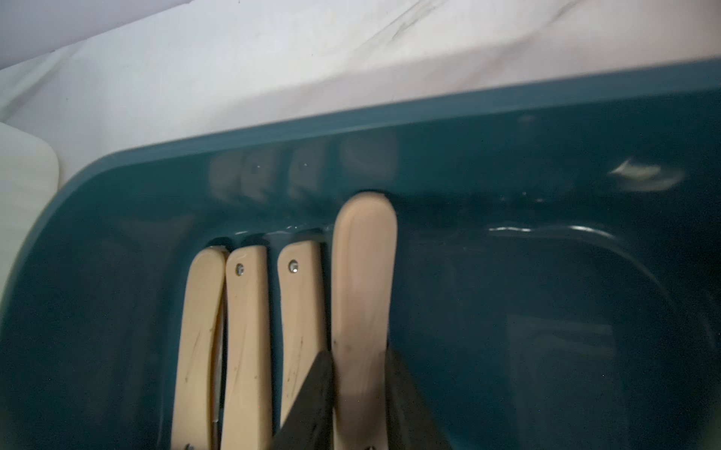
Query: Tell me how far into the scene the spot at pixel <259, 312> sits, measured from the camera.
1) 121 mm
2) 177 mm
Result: 1
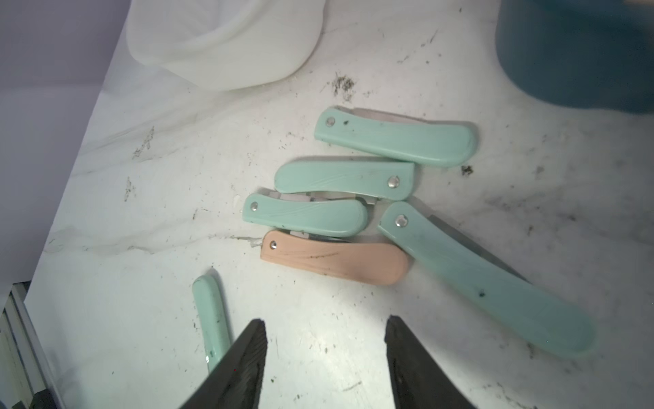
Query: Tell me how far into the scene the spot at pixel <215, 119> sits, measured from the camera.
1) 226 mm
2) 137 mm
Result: 1
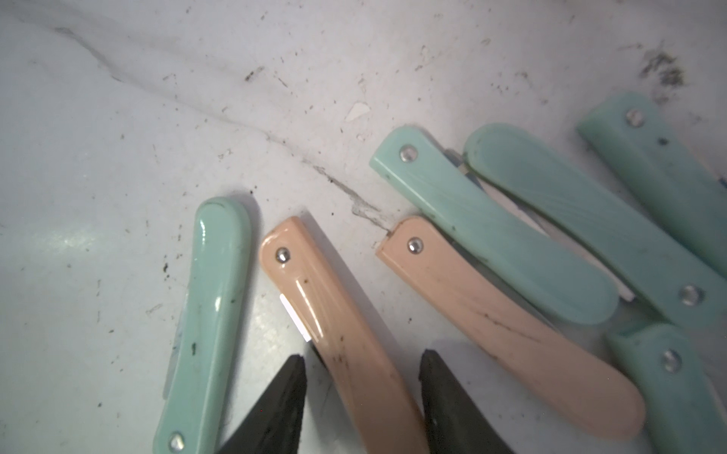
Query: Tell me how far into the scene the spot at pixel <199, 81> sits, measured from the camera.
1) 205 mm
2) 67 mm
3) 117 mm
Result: 3
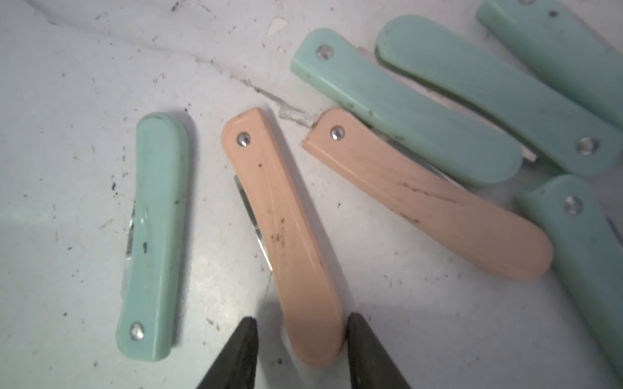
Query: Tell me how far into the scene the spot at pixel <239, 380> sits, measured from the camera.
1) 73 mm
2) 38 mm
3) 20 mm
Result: 1
